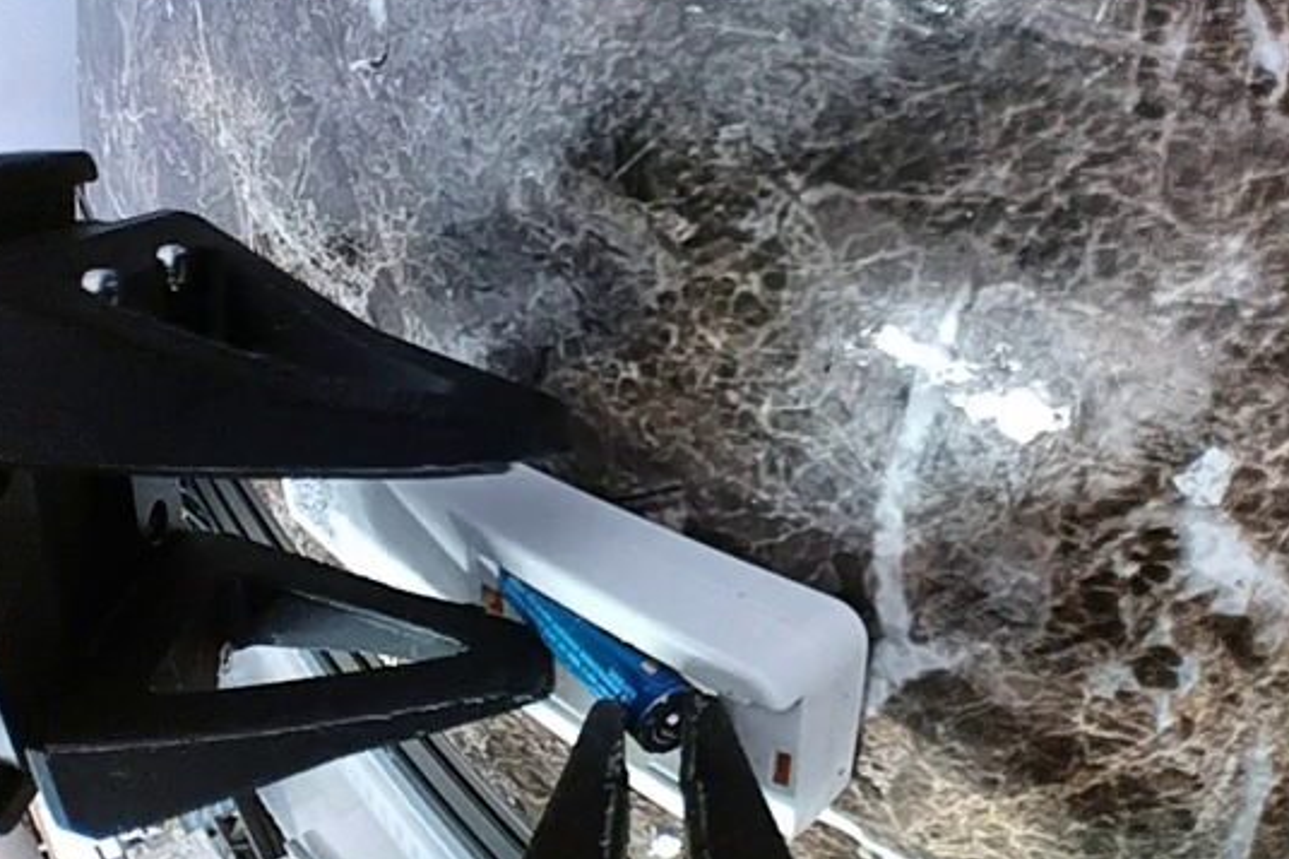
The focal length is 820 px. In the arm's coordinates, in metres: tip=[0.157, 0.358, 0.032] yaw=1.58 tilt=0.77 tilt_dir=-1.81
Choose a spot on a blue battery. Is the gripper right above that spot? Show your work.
Blue battery: pixel (619, 672)
Spot straight below the gripper: (660, 727)
Offset right in the picture ≈ -0.009 m
Offset up in the picture ≈ 0.003 m
Picture right, in the arm's axes = (cos(yaw), sin(yaw)) = (cos(1.58), sin(1.58)) = (-0.009, 1.000)
Picture up, in the arm's axes = (-sin(yaw), cos(yaw)) = (-1.000, -0.009)
Move = offset right * picture right + offset up * picture up = -0.009 * (-0.009, 1.000) + 0.003 * (-1.000, -0.009) = (-0.003, -0.009) m
New position = tip + move = (0.157, 0.358) + (-0.003, -0.009) = (0.154, 0.349) m
Length of the move = sqrt((-0.003)^2 + (-0.009)^2) = 0.009 m
Lined up (within 0.02 m)? 0.009 < 0.02, so yes
